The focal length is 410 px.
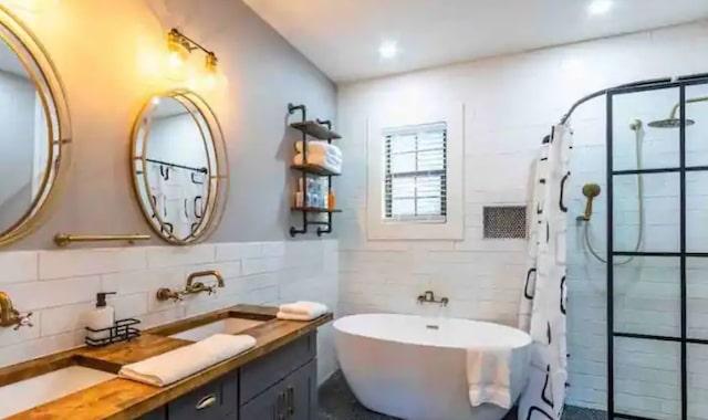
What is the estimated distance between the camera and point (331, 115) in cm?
378

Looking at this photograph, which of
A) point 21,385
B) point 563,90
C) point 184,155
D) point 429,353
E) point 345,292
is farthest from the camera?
point 345,292

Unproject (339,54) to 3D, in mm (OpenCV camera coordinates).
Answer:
(-119, -1236, 3301)

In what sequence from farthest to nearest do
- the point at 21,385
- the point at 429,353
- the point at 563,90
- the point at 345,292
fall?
1. the point at 345,292
2. the point at 563,90
3. the point at 429,353
4. the point at 21,385

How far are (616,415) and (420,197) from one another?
205 centimetres

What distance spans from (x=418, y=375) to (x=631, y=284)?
5.22ft

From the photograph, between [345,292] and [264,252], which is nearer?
[264,252]

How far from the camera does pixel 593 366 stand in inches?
118

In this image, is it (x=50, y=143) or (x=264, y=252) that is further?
(x=264, y=252)

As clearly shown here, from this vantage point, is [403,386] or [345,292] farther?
[345,292]

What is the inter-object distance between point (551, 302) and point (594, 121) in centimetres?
139

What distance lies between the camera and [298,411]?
196 cm

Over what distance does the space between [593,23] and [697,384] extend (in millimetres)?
2488

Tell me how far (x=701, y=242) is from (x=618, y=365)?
98 cm

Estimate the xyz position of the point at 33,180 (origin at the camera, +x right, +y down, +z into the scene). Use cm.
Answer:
(-108, -10, 140)

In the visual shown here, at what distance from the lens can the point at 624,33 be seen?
9.70 ft

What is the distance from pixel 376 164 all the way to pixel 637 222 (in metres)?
2.02

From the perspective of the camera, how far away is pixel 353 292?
3758 millimetres

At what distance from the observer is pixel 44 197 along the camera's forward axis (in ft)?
4.67

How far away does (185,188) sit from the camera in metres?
2.10

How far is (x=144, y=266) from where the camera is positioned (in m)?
1.82

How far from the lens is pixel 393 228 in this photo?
362 centimetres

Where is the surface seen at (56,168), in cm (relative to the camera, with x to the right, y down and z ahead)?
(-105, -15, 146)
